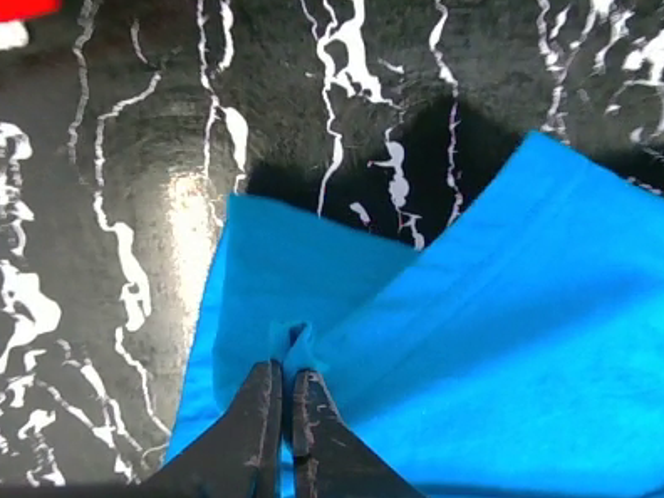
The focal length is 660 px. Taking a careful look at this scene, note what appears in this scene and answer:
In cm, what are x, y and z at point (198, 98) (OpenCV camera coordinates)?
(-5.8, -6.5, 28.5)

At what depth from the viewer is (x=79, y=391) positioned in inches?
12.49

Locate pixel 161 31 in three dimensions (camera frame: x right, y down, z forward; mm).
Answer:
(-72, -91, 278)

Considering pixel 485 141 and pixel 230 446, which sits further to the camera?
pixel 485 141

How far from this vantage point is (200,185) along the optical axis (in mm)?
294

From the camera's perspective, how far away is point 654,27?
0.280m

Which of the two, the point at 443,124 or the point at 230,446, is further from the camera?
the point at 443,124

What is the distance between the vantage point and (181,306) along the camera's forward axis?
1.007 feet

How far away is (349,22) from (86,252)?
156 mm

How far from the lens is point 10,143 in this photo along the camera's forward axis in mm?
288

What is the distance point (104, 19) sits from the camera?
0.277 meters

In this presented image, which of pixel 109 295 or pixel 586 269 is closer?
pixel 586 269

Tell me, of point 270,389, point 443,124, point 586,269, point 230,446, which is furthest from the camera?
point 443,124

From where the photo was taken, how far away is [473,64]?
283 millimetres

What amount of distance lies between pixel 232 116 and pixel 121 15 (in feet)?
0.201

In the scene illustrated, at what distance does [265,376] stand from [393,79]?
0.185m

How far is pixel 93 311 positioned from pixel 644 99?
0.867ft

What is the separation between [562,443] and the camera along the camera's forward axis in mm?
297

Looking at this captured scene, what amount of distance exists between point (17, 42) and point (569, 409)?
0.941 ft

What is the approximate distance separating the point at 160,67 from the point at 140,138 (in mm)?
31

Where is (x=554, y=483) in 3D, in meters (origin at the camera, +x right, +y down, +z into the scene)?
(0.103, 0.110, 0.302)

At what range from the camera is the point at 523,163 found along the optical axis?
25.4 centimetres

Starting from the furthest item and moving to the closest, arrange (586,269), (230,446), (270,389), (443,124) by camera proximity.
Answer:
(443,124) → (586,269) → (270,389) → (230,446)
